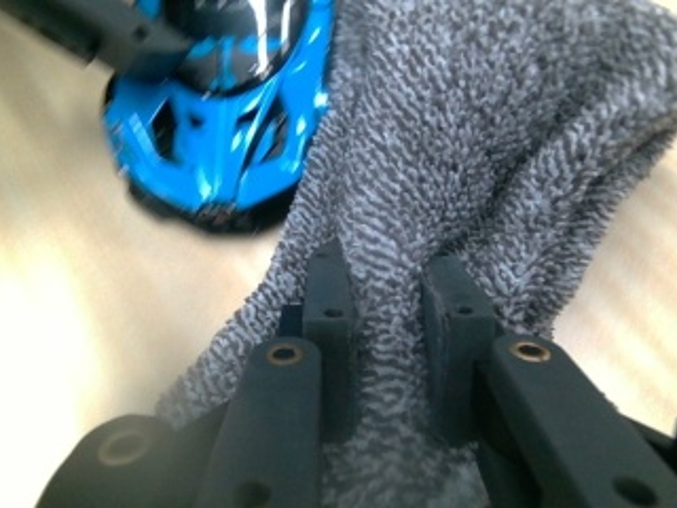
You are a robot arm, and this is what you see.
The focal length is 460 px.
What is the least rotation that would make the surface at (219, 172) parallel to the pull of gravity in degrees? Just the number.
68
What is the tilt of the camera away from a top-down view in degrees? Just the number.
21
